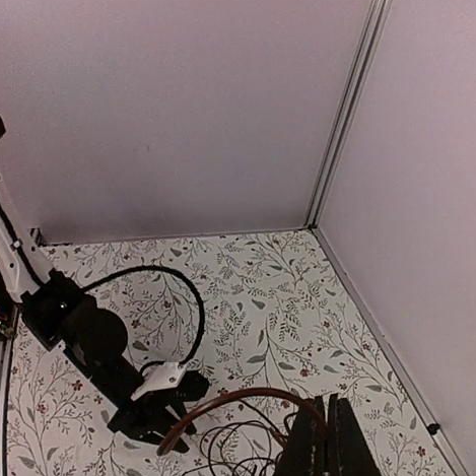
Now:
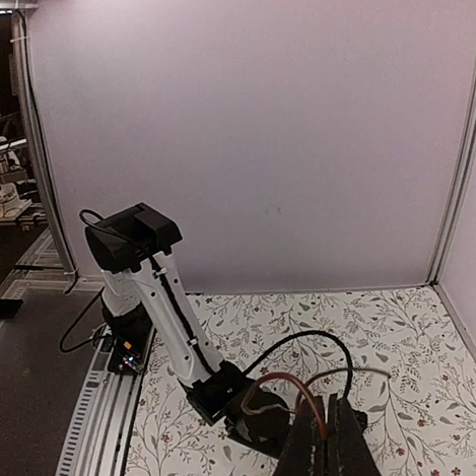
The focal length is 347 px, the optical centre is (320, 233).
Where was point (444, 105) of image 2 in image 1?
[331, 42]
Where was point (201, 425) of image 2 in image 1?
[75, 389]
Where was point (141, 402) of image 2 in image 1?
[13, 370]
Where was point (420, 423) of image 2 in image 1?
[303, 373]
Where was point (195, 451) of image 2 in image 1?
[73, 419]
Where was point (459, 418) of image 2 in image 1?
[344, 366]
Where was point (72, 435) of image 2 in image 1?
out of view
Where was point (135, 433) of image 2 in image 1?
[11, 407]
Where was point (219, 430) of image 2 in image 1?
[94, 393]
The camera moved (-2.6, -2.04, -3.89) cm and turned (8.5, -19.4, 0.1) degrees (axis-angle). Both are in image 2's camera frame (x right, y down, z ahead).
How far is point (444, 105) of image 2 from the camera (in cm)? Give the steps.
Same point in image 1: (331, 42)
Lens distortion: too large to triangulate
Depth ~ 71.5 cm
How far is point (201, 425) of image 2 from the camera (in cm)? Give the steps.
Same point in image 1: (75, 389)
Lens distortion: too large to triangulate
Depth ~ 52.4 cm
